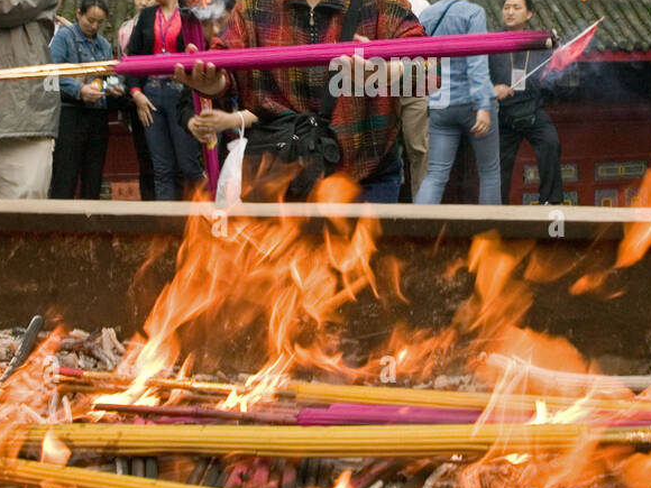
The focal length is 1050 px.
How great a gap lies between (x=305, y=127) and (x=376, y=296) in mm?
583

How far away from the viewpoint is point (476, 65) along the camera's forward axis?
6.15 m

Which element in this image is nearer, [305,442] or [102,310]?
[305,442]

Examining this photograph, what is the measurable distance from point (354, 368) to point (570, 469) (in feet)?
3.31

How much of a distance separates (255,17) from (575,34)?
8690 mm

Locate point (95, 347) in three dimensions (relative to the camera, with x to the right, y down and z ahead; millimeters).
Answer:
(-715, 317, 3396)

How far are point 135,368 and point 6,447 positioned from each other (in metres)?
0.68

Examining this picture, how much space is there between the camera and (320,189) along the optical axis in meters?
3.36

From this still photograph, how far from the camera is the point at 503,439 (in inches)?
97.7

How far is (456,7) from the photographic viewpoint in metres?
6.01

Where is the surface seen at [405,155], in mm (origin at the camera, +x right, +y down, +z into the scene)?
(650, -717, 8456)

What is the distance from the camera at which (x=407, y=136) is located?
753cm

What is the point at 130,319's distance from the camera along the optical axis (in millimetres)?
3456

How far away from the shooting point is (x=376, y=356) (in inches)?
133

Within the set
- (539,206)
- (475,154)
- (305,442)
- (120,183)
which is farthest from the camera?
(120,183)

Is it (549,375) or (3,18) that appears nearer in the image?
(549,375)

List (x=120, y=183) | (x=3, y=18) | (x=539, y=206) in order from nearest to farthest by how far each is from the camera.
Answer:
(x=539, y=206)
(x=3, y=18)
(x=120, y=183)

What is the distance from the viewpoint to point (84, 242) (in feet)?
11.3

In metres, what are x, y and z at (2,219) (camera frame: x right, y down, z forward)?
(-1.02, -0.08, 3.41)

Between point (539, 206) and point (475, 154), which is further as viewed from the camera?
point (475, 154)

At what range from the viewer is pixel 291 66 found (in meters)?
3.30

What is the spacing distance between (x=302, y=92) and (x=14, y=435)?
1.39 m

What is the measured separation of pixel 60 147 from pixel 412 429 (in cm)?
489
